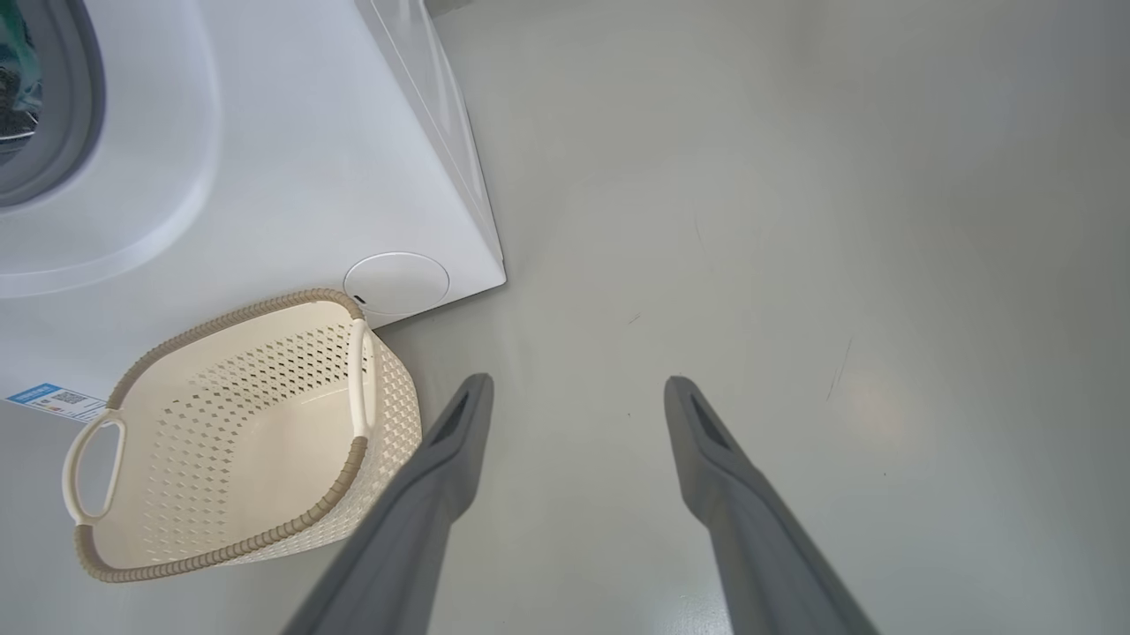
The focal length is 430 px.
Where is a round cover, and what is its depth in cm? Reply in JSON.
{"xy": [395, 284], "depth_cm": 45.6}
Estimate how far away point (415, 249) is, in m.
0.422
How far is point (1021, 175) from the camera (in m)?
0.442
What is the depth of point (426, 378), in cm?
48.1
